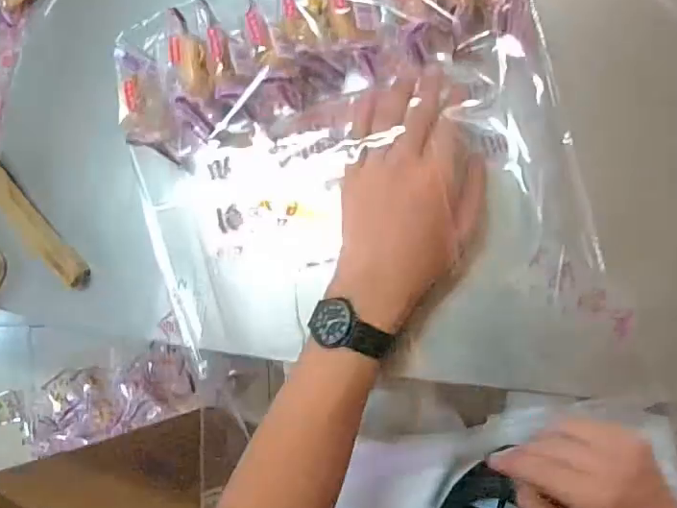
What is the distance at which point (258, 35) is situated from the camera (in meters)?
0.422

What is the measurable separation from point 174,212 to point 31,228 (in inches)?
6.11

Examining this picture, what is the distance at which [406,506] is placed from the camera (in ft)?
1.555

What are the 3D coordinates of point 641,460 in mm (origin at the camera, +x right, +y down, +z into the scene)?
(179, 123, 303)

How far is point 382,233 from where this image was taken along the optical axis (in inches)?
14.95

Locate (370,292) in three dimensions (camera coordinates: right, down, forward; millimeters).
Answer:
(20, 24, 378)

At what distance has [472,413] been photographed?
559 millimetres

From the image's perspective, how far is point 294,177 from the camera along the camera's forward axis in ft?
1.550

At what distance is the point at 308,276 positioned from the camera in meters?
0.462

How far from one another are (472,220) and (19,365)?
119.9 centimetres

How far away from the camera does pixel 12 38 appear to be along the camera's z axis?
55.6 centimetres

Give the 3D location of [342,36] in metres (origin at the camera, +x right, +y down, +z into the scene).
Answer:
(0.001, -0.159, 0.412)

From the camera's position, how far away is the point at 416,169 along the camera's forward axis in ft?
1.247

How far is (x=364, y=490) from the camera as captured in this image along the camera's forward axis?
19.56 inches
